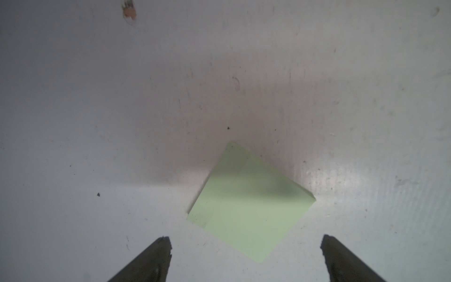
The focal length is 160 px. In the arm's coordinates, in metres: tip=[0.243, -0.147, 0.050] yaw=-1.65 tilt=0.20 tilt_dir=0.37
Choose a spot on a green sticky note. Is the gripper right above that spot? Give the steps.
Green sticky note: at (249, 205)
Spot straight below the gripper: (240, 197)
Error right in the picture ≈ 0.009 m
Error up in the picture ≈ -0.006 m
Picture right, in the arm's axes = (cos(yaw), sin(yaw)) = (cos(-1.65), sin(-1.65)) = (-0.079, -0.997)
Picture up, in the arm's axes = (-sin(yaw), cos(yaw)) = (0.997, -0.079)
Move = error right × picture right + error up × picture up = 0.009 × (-0.079, -0.997) + (-0.006) × (0.997, -0.079) = (-0.007, -0.008) m
Goal = tip + move = (0.243, -0.147) + (-0.007, -0.008) = (0.236, -0.155) m
Distance to move = √((-0.007)² + (-0.008)²) = 0.011 m
Lined up (within 0.02 m)? 0.011 < 0.02, so yes
